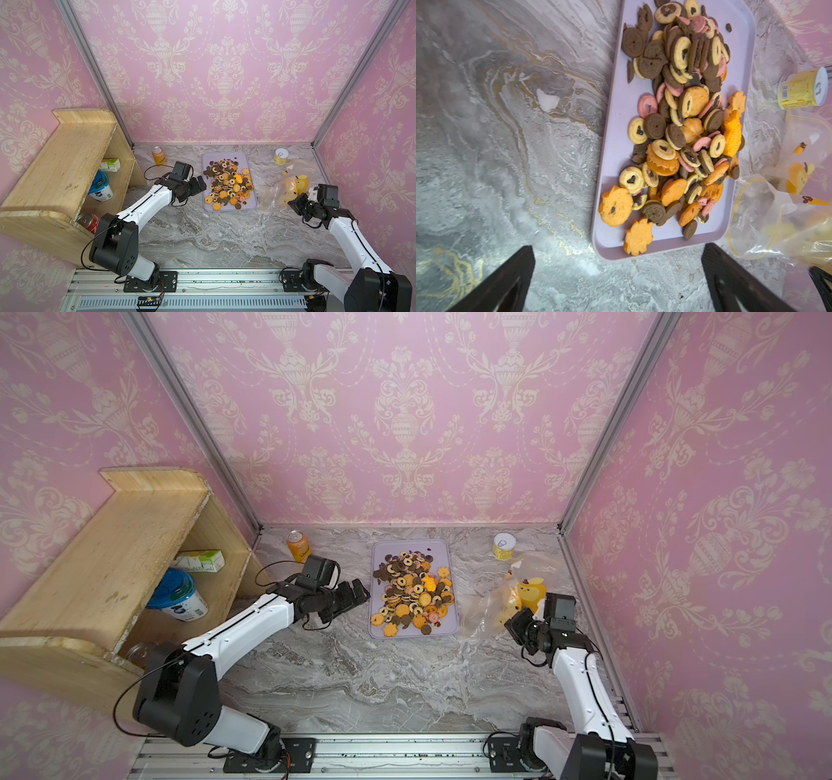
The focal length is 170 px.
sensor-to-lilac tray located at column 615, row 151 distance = 206 mm
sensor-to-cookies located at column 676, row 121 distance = 230 mm
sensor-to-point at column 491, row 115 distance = 145 mm
